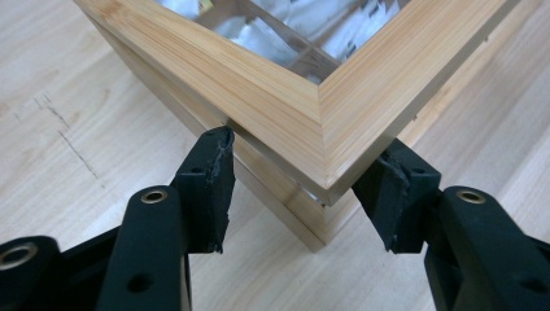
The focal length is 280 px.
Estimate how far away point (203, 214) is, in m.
0.080
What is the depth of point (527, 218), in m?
0.195
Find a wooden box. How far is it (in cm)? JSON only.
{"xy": [315, 128], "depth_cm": 8.9}
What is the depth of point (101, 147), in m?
0.235
